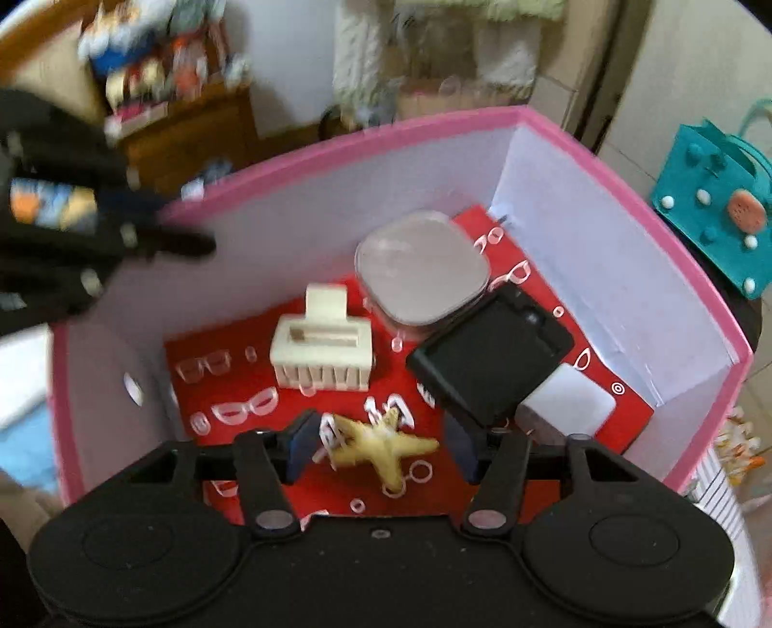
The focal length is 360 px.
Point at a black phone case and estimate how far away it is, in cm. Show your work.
Location: (490, 358)
Edges: (456, 320), (530, 393)
Size in the image = √((530 - 456)² + (393 - 320)²) = 104 px
Physical size ≈ 6.0 cm
Depth = focal length × physical size / size in the image = 360 × 6.0 / 104 = 20.8 cm
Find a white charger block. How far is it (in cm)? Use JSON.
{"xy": [567, 406], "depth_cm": 17.2}
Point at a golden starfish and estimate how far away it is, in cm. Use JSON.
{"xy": [386, 447], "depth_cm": 17.8}
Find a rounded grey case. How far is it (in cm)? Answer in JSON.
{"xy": [420, 268], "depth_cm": 21.6}
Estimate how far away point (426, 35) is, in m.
0.959
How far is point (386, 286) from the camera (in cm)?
21.2
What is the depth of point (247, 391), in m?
0.196
